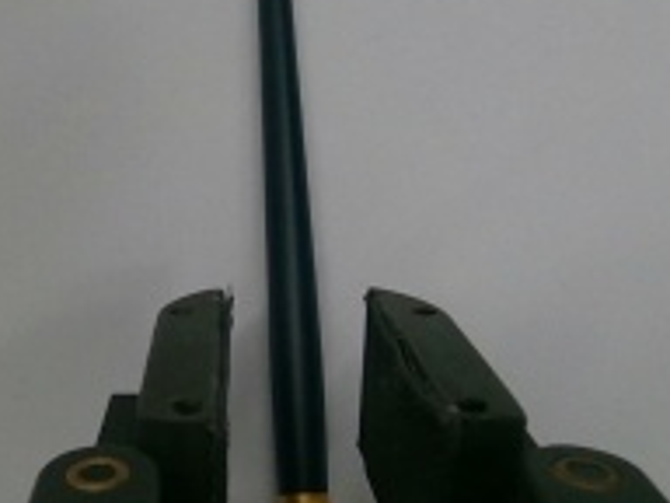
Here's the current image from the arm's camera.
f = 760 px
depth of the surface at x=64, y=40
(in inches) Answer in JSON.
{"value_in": 5.3}
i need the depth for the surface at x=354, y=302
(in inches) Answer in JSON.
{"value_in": 4.9}
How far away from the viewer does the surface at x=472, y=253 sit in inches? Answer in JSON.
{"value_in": 5.1}
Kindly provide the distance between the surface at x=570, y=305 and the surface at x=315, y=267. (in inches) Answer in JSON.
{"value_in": 1.6}
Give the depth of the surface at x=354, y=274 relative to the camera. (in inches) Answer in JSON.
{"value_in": 5.0}
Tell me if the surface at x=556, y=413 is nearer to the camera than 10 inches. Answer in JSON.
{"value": true}
